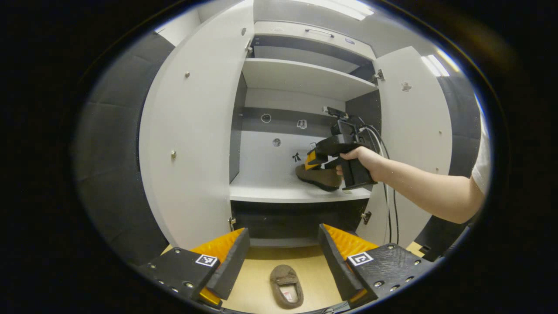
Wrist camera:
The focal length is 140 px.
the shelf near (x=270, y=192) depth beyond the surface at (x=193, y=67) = 29.6 cm
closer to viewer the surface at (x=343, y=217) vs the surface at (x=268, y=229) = the surface at (x=268, y=229)
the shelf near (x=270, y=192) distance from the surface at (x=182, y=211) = 29.0 cm
